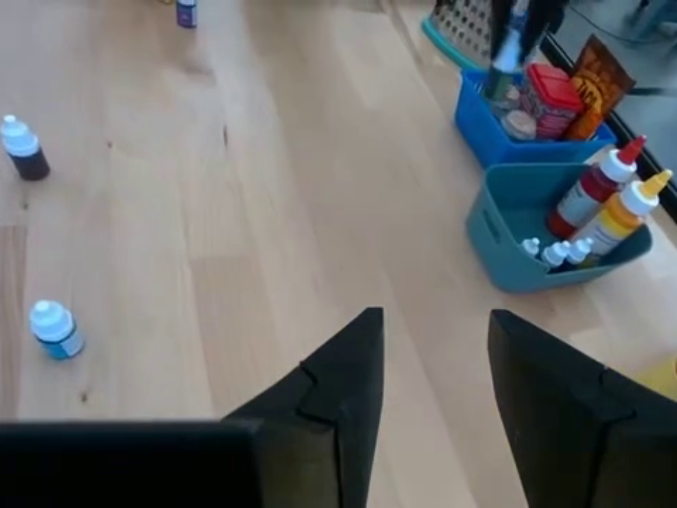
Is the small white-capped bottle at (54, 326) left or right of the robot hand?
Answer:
left
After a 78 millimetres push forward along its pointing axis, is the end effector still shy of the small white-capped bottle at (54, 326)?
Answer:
yes
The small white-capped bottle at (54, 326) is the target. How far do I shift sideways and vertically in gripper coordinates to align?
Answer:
192 millimetres to the left, 65 millimetres down
